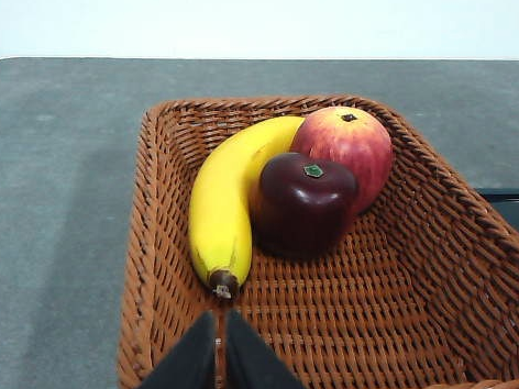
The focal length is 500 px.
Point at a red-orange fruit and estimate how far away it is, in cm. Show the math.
Location: (350, 144)
Edges: (312, 112), (383, 186)
Size in pixels = sqrt((383 - 312)^2 + (186 - 112)^2) = 103 px
Physical size: about 6.8 cm
Distance from the camera = focal length * physical size / size in pixels = 500 * 6.8 / 103 = 33.0 cm
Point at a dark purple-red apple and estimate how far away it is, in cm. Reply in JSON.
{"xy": [302, 204], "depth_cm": 27.4}
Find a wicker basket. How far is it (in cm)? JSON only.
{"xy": [410, 306], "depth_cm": 27.8}
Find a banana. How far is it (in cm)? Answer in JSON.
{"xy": [229, 200], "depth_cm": 29.5}
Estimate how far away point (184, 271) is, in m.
0.275
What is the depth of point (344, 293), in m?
0.287
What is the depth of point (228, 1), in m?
0.655
